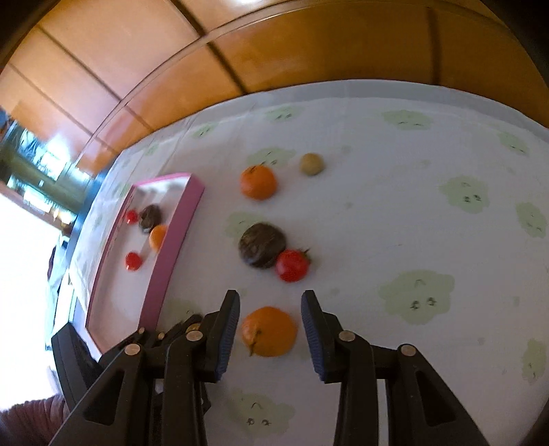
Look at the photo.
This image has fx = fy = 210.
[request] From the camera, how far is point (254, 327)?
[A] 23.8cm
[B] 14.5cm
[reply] B
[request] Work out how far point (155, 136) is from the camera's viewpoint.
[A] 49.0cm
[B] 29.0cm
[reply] A
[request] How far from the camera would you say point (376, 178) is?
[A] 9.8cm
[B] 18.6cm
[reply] B
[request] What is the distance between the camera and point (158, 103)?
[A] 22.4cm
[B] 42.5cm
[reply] B
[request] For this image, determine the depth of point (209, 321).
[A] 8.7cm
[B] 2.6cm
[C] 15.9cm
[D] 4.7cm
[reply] A
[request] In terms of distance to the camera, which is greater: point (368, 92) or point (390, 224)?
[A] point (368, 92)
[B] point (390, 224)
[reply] A
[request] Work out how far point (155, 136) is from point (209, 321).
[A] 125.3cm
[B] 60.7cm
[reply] B
